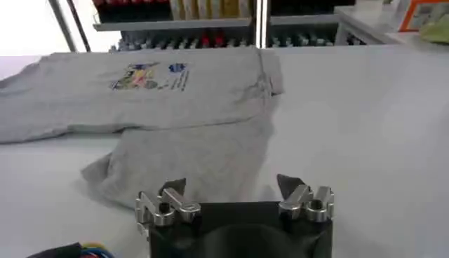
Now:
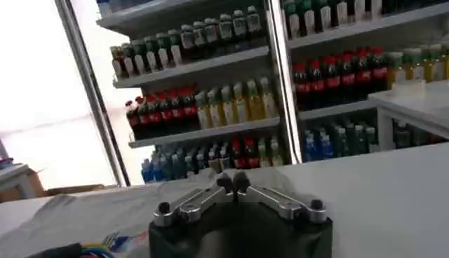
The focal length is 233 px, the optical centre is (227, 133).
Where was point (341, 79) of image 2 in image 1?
out of view
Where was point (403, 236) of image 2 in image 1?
[309, 87]
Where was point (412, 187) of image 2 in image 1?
[329, 67]
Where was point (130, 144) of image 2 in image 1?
[95, 26]
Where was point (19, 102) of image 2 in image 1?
out of view
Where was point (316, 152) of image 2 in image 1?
hidden
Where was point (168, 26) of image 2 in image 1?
out of view
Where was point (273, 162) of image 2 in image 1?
hidden
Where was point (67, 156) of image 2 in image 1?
[14, 34]
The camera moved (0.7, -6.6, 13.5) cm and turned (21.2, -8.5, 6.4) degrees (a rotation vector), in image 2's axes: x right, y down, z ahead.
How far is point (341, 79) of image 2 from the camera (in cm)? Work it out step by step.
Match in image 1: out of view, so can't triangulate
Depth by eye ≈ 113.7 cm
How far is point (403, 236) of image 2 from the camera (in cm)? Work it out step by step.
Match in image 1: (309, 87)
Lens distortion: small
With the camera's turn undone = (309, 87) rotated by (-21.2, 8.5, -6.4) degrees = (348, 163)
Disparity in y = 163 - 236 = -73 px
Pixels from centre = 163 - 133 = 30 px
Depth = (focal length * move down - pixels from centre * move ahead) / disparity = (233 * (-6.6) - 30 * 13.5) / (-73) = (-1537.8 - 405) / (-73) = -1942.8 / (-73) = 26.6 cm
